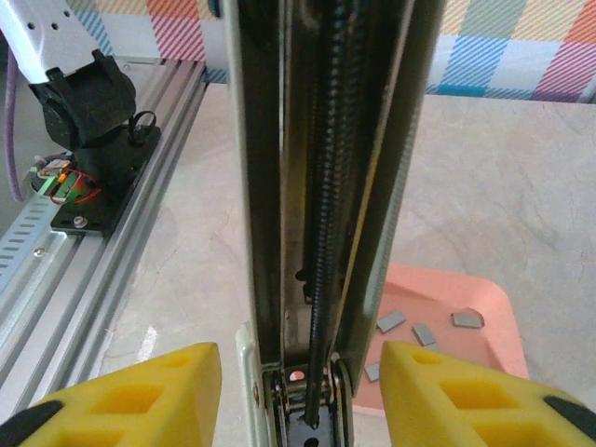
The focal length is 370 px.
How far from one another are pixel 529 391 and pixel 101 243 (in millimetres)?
425

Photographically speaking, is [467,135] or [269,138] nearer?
[269,138]

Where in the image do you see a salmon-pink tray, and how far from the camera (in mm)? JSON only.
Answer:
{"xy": [489, 303], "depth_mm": 343}

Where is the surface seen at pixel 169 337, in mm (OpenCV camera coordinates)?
(-116, 105, 338)

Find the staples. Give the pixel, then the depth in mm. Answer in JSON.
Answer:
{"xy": [391, 321], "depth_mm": 351}

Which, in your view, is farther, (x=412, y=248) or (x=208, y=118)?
(x=208, y=118)

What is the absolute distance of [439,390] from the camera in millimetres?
66

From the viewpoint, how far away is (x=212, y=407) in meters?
0.09

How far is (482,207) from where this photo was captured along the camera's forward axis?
1.499 ft

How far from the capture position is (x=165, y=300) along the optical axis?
1.187ft

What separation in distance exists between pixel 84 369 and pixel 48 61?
0.900 ft

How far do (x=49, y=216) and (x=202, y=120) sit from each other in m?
0.25

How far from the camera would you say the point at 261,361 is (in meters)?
0.09

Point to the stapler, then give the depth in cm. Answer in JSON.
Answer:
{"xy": [317, 186], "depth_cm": 6.5}

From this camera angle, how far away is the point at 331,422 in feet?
0.31

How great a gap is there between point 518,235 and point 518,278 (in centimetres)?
6.5

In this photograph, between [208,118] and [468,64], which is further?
[468,64]

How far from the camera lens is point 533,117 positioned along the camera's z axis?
1.939 feet

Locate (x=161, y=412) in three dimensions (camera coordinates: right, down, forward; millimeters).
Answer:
(-22, 31, 61)

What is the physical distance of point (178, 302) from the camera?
0.36m
